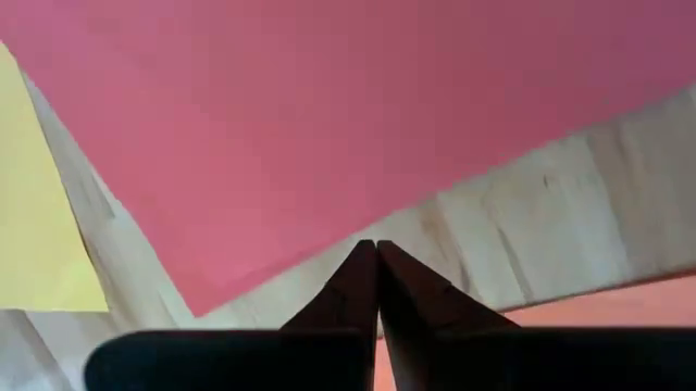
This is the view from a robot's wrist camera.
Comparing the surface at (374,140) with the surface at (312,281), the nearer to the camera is the surface at (374,140).
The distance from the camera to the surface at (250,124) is 16.4cm.
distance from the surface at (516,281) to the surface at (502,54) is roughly 9.1cm
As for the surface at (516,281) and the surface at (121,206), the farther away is the surface at (121,206).
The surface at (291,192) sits 16.8cm from the camera.
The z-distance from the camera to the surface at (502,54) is 12.8cm.
